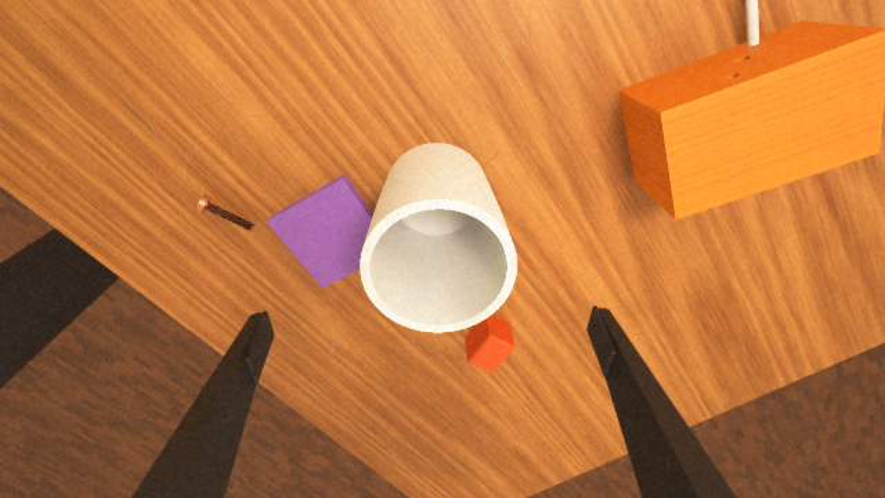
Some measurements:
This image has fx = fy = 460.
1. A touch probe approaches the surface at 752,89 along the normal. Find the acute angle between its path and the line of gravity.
1 deg
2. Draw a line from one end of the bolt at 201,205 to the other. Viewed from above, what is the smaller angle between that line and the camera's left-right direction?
33 deg
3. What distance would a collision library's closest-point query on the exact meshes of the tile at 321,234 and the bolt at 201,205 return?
1.0 centimetres
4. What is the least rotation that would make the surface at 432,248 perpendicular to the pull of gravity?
87 deg
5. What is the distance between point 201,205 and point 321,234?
7.5 centimetres
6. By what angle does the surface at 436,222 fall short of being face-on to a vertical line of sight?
0 deg
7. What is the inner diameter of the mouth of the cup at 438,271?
6.4 centimetres
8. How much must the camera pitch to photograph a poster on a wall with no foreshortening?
60 deg
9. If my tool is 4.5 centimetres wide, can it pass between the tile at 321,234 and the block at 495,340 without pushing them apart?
yes
